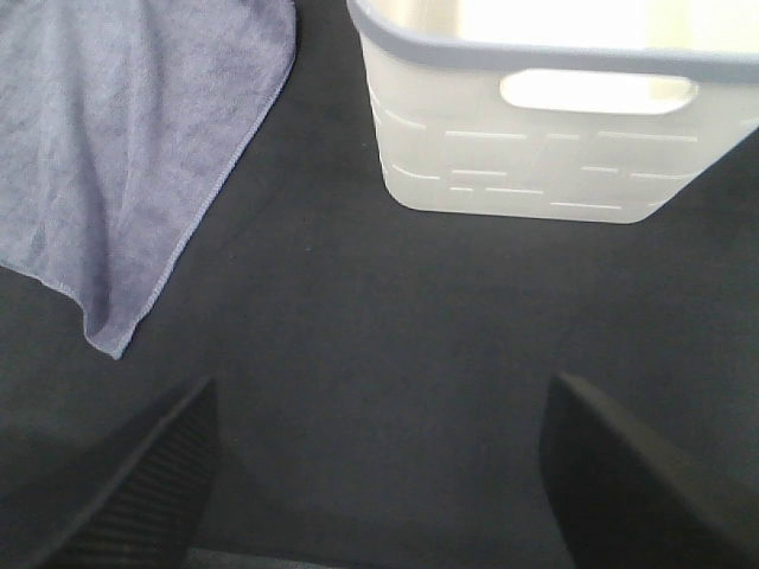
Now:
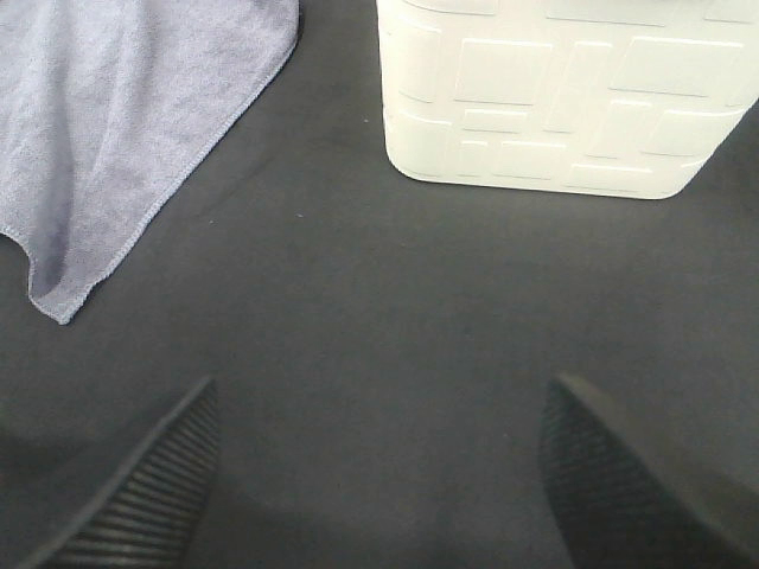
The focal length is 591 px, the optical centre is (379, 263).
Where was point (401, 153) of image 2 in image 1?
[397, 191]
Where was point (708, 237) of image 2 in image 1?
[670, 259]
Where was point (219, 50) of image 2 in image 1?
[223, 68]
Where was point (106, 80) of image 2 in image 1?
[120, 109]
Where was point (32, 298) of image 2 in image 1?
[88, 337]
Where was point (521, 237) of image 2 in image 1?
[503, 264]
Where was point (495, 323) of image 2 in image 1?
[478, 347]
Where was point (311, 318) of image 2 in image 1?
[322, 347]
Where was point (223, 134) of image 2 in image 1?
[234, 164]
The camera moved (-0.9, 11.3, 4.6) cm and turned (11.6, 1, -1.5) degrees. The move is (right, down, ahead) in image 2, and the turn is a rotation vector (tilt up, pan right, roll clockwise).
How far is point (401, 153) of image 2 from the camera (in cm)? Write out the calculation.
Match in image 1: (397, 191)
Lens distortion: small
With the camera's turn undone = (397, 191) rotated by (-11.6, -1, 1.5) degrees = (387, 311)
Disparity in y = 311 - 153 = 158 px
Pixels from centre = 311 - 263 = 48 px
Depth = (focal length * move down - pixels from centre * move ahead) / disparity = (591 * 11.3 - 48 * 4.6) / 158 = (6678.3 - 220.8) / 158 = 6457.5 / 158 = 40.9 cm
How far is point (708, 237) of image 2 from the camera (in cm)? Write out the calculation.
Match in image 1: (670, 259)
Lens distortion: small
With the camera's turn undone = (670, 259) rotated by (-11.6, -1, 1.5) degrees = (662, 387)
Disparity in y = 387 - 237 = 150 px
Pixels from centre = 387 - 263 = 124 px
Depth = (focal length * move down - pixels from centre * move ahead) / disparity = (591 * 11.3 - 124 * 4.6) / 150 = (6678.3 - 570.4) / 150 = 6107.9 / 150 = 40.7 cm
